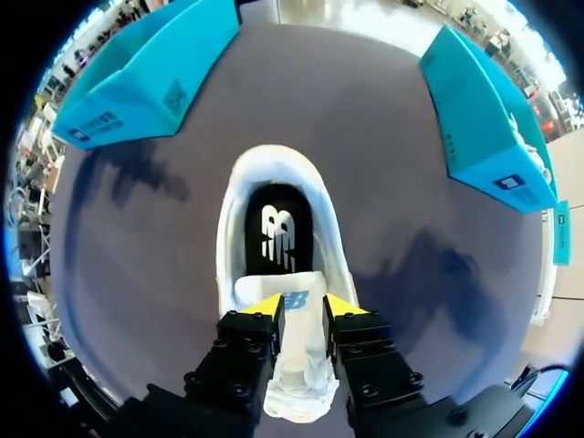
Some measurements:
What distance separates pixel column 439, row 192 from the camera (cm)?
22.7

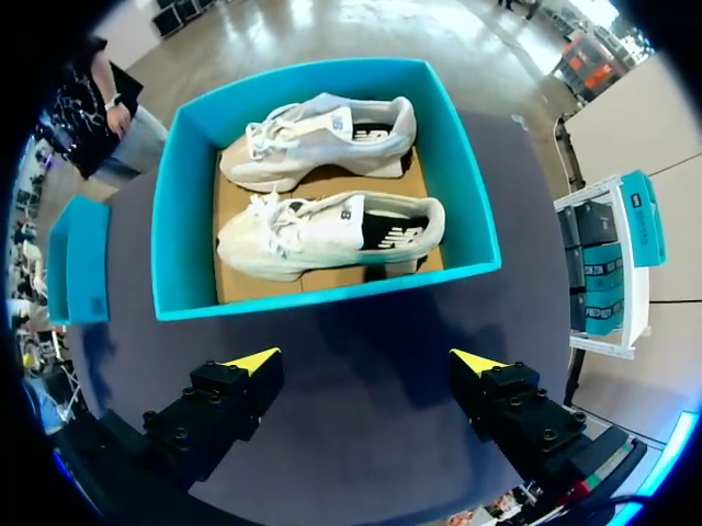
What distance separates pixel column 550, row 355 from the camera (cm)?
34.3

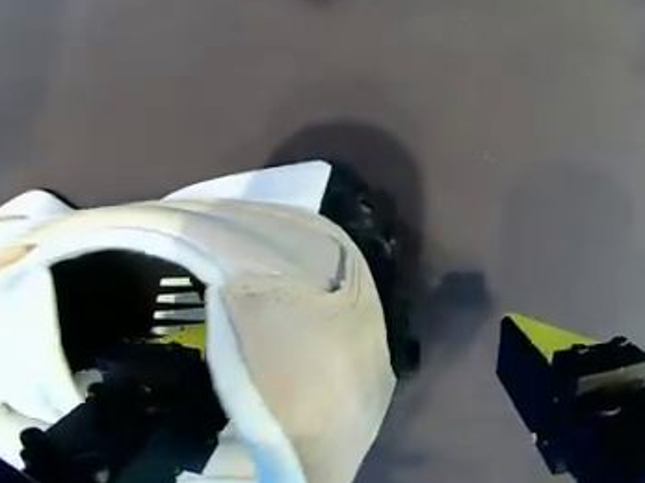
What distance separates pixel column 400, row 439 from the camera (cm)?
18.8

